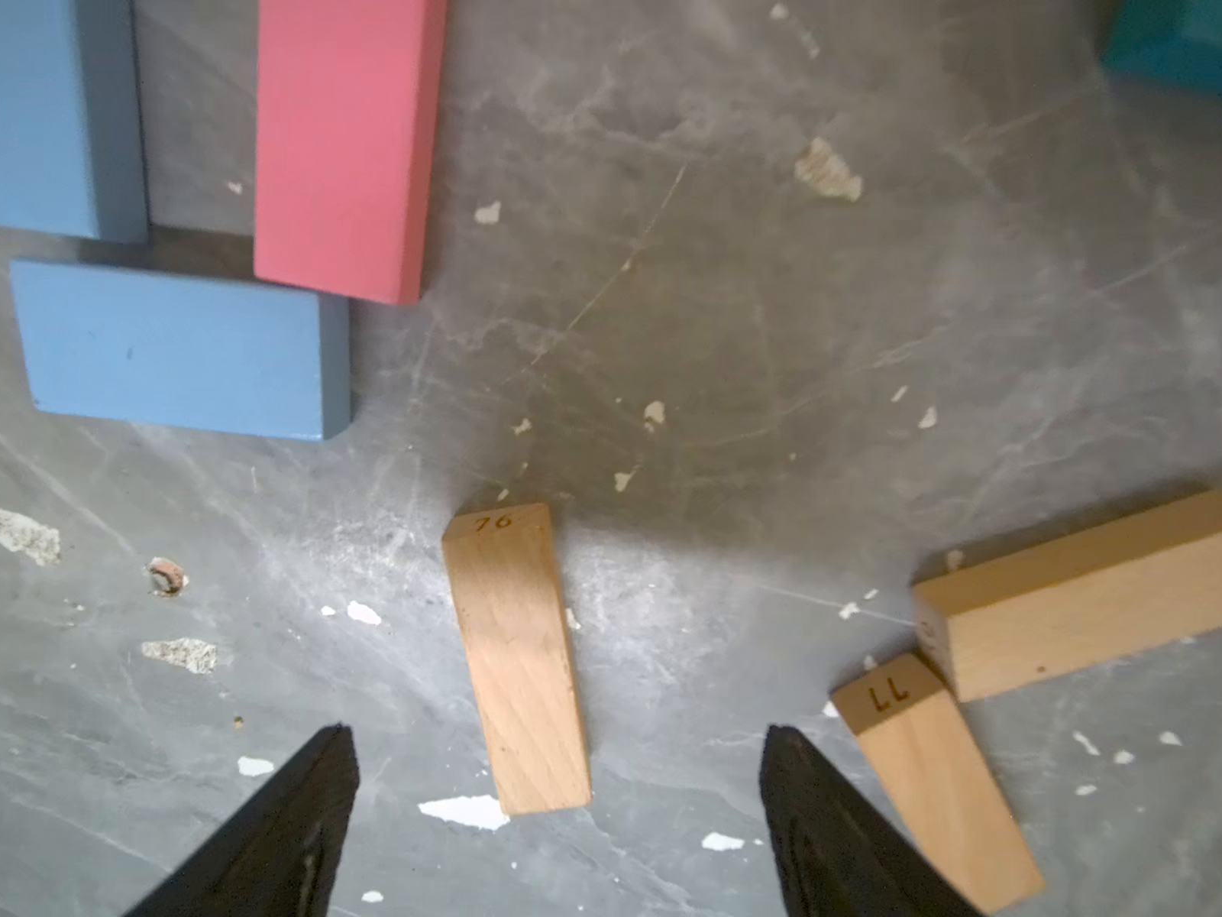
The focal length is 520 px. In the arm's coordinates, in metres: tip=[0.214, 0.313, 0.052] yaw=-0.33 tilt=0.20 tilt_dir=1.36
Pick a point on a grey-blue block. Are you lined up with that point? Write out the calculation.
Grey-blue block: pixel (25, 71)
Spot straight below the gripper: (553, 654)
Offset right in the picture: about -0.094 m
Offset up in the picture: about 0.111 m
Picture right, in the arm's axes = (cos(yaw), sin(yaw)) = (cos(-0.33), sin(-0.33)) = (0.946, -0.324)
Picture up, in the arm's axes = (-sin(yaw), cos(yaw)) = (0.324, 0.946)
Move = offset right * picture right + offset up * picture up = -0.094 * (0.946, -0.324) + 0.111 * (0.324, 0.946) = (-0.053, 0.135) m
Goal = tip + move = (0.214, 0.313) + (-0.053, 0.135) = (0.161, 0.448) m
Distance to move = sqrt((-0.053)^2 + 0.135^2) = 0.145 m
Lined up (within 0.02 m)? 0.145 >= 0.02, so no
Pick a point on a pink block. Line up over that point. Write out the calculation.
Pink block: pixel (346, 55)
Spot straight below the gripper: (553, 654)
Offset right in the picture: about -0.037 m
Offset up in the picture: about 0.114 m
Picture right, in the arm's axes = (cos(yaw), sin(yaw)) = (cos(-0.33), sin(-0.33)) = (0.946, -0.324)
Picture up, in the arm's axes = (-sin(yaw), cos(yaw)) = (0.324, 0.946)
Move = offset right * picture right + offset up * picture up = -0.037 * (0.946, -0.324) + 0.114 * (0.324, 0.946) = (0.002, 0.120) m
Goal = tip + move = (0.214, 0.313) + (0.002, 0.120) = (0.216, 0.433) m
Distance to move = sqrt(0.002^2 + 0.120^2) = 0.120 m
Lined up to begin with (within 0.02 m)? 0.120 >= 0.02, so no
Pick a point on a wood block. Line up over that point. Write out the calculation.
Wood block: pixel (499, 542)
Spot straight below the gripper: (553, 654)
Offset right in the picture: about -0.012 m
Offset up in the picture: about 0.026 m
Picture right, in the arm's axes = (cos(yaw), sin(yaw)) = (cos(-0.33), sin(-0.33)) = (0.946, -0.324)
Picture up, in the arm's axes = (-sin(yaw), cos(yaw)) = (0.324, 0.946)
Move = offset right * picture right + offset up * picture up = -0.012 * (0.946, -0.324) + 0.026 * (0.324, 0.946) = (-0.003, 0.028) m
Goal = tip + move = (0.214, 0.313) + (-0.003, 0.028) = (0.211, 0.341) m
Distance to move = sqrt((-0.003)^2 + 0.028^2) = 0.028 m
Lined up to begin with (within 0.02 m)? 0.028 >= 0.02, so no
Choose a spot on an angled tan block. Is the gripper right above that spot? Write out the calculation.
Angled tan block: pixel (1155, 578)
Spot straight below the gripper: (553, 654)
Offset right in the picture: about 0.138 m
Offset up in the picture: about 0.020 m
Picture right, in the arm's axes = (cos(yaw), sin(yaw)) = (cos(-0.33), sin(-0.33)) = (0.946, -0.324)
Picture up, in the arm's axes = (-sin(yaw), cos(yaw)) = (0.324, 0.946)
Move = offset right * picture right + offset up * picture up = 0.138 * (0.946, -0.324) + 0.020 * (0.324, 0.946) = (0.137, -0.026) m
Goal = tip + move = (0.214, 0.313) + (0.137, -0.026) = (0.351, 0.287) m
Distance to move = sqrt(0.137^2 + (-0.026)^2) = 0.139 m
Lined up (within 0.02 m)? 0.139 >= 0.02, so no
